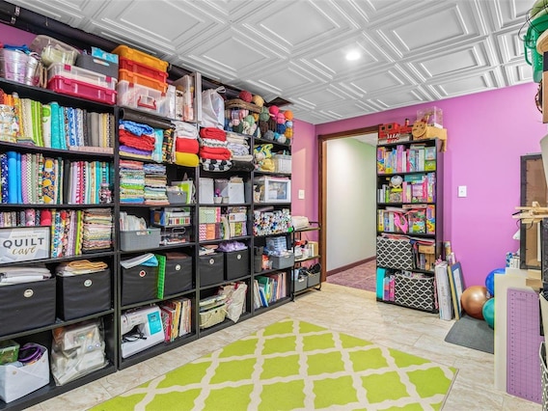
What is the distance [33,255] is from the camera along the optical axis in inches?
79.5

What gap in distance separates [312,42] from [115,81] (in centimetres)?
156

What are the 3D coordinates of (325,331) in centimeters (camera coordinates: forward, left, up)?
(312, -51, -126)

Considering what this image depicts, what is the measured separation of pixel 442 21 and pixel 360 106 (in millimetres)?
1932

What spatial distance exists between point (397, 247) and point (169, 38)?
131 inches

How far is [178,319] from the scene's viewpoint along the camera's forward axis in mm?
2845

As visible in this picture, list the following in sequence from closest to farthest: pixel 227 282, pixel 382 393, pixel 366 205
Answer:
1. pixel 382 393
2. pixel 227 282
3. pixel 366 205

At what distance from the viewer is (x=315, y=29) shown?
2.33m

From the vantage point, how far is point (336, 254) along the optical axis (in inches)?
221

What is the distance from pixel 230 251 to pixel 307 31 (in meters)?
2.14

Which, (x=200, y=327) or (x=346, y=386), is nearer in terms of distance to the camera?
(x=346, y=386)

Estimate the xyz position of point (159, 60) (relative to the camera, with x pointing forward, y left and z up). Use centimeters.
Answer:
(259, 95, 121)

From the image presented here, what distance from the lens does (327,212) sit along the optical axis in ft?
17.5

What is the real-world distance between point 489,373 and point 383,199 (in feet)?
7.25

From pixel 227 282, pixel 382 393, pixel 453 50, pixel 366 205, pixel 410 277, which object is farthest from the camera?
pixel 366 205

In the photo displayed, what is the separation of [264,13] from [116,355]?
8.94ft

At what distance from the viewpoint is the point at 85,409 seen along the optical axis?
1.94 meters

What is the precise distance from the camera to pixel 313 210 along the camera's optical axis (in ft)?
16.8

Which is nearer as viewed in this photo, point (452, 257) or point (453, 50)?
point (453, 50)

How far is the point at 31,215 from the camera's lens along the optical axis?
81.9 inches

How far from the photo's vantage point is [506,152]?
3.51 metres

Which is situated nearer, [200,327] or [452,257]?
[200,327]

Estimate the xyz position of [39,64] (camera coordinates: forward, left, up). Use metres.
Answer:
(2.06, 1.57, 0.94)
